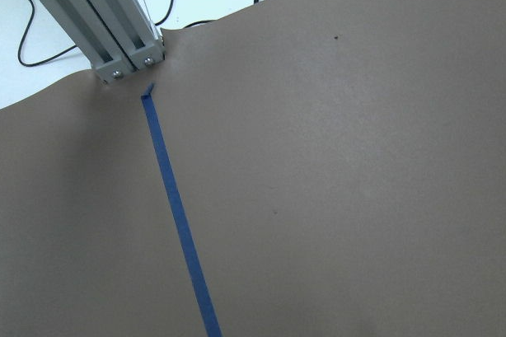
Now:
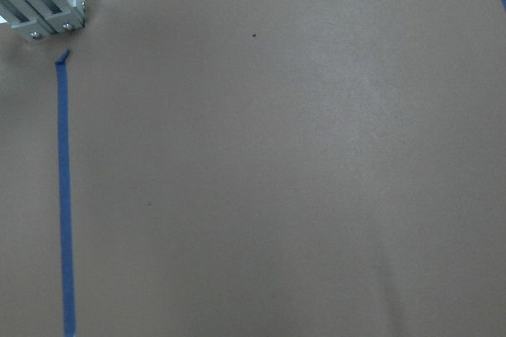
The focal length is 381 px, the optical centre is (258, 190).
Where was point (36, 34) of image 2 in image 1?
[118, 73]
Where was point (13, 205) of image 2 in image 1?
[126, 241]
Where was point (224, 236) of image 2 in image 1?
[366, 226]
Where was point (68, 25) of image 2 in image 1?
[150, 60]
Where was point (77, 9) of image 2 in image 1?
[158, 42]
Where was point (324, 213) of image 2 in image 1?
[466, 182]
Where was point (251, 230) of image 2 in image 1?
[394, 214]
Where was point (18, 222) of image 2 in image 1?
[135, 258]
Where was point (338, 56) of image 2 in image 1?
[426, 37]
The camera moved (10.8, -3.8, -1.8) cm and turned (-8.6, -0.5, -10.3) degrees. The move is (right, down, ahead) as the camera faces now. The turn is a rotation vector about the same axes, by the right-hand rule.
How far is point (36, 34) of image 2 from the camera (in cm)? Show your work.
Same point in image 1: (118, 73)
Lens distortion: small
With the camera's turn undone = (118, 73) rotated by (8.6, 0.5, 10.3) degrees = (143, -17)
Disparity in x = 143 - 36 = 107 px
Pixels from centre = 143 - 258 = -115 px
Depth = (focal length × move right - pixels from centre × move ahead) / disparity = (381 × 10.8 - (-115) × (-1.8)) / 107 = (4114.8 - 207) / 107 = 3907.8 / 107 = 36.5 cm
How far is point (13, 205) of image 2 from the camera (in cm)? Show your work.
Same point in image 1: (126, 241)
Lens distortion: small
With the camera's turn undone = (126, 241) rotated by (8.6, 0.5, 10.3) degrees = (128, 160)
Disparity in x = 128 - 13 = 115 px
Pixels from centre = 128 - 258 = -130 px
Depth = (focal length × move right - pixels from centre × move ahead) / disparity = (381 × 10.8 - (-130) × (-1.8)) / 115 = (4114.8 - 234) / 115 = 3880.8 / 115 = 33.7 cm
